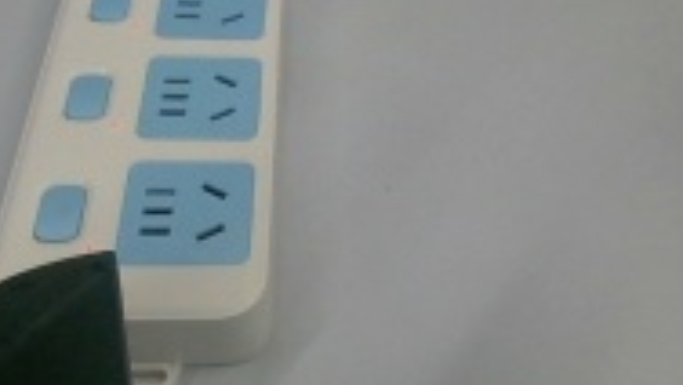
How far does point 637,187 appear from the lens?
0.265m

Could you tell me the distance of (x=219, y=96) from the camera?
0.803 ft

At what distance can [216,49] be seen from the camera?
0.258 m

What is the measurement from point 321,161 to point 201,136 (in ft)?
0.156

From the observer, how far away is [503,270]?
244mm

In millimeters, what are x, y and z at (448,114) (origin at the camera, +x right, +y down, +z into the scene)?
(39, -28, 283)

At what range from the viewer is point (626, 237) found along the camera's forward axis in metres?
0.252

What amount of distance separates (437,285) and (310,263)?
40 millimetres

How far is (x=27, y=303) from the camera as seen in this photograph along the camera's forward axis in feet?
0.259

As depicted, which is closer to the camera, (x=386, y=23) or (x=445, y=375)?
(x=445, y=375)

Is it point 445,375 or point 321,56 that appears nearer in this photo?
point 445,375

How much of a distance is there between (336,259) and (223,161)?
0.046m

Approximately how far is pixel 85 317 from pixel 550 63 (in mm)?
250

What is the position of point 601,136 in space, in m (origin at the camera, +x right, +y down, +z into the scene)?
(0.094, -0.020, 0.278)

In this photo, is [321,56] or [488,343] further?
[321,56]

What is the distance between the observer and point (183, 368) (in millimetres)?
224

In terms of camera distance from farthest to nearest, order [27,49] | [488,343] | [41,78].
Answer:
[27,49] → [41,78] → [488,343]

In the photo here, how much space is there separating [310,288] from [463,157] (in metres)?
0.072

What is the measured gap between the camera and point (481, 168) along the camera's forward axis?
0.268 meters

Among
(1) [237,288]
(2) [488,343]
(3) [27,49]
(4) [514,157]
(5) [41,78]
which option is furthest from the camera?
(3) [27,49]

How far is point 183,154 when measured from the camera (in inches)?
9.12

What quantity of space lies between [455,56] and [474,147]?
0.147ft

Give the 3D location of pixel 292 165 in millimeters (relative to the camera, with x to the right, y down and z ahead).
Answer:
(-15, -9, 267)
